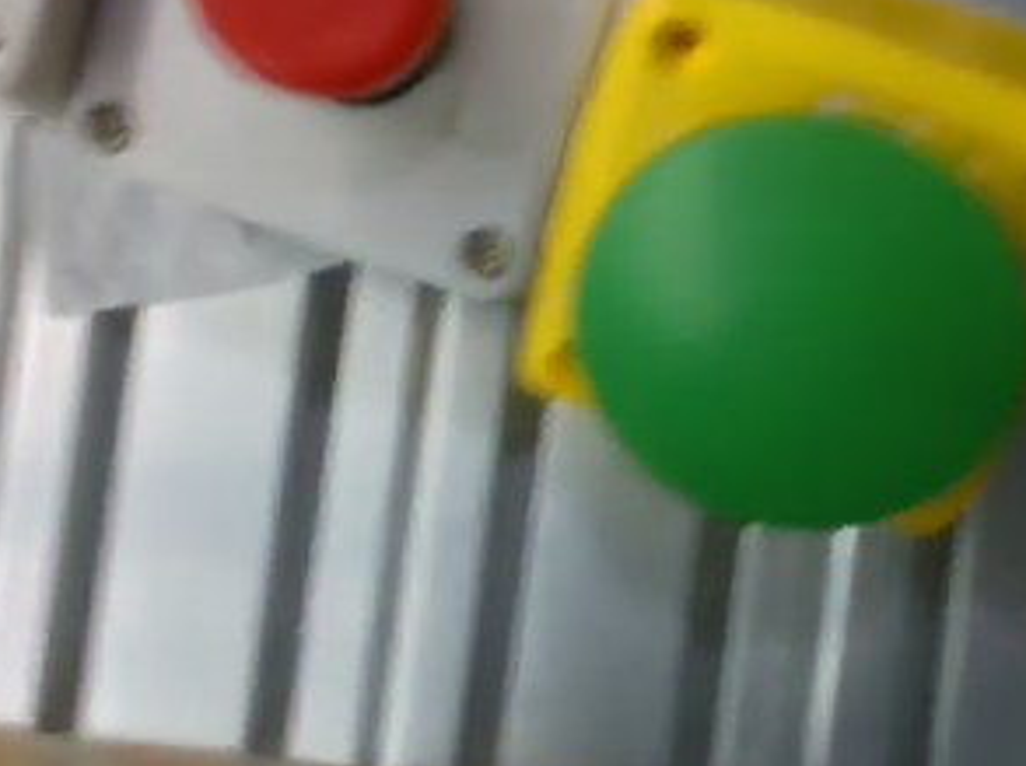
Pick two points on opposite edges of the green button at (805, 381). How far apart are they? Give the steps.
Physical size ≈ 5.5 cm
Opposite edges: (805, 117), (805, 526)
Size in pixels = 526 − 117 = 409 px
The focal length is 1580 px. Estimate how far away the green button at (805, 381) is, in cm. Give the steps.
Depth = focal length × physical size / size in pixels = 1580 × 5.5 / 409 = 21.2 cm
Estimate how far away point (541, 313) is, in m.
0.235
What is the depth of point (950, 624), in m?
0.296
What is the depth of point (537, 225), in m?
0.229
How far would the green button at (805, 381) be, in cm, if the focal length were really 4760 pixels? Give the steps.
Depth = focal length × physical size / size in pixels = 4760 × 5.5 / 409 = 64.0 cm
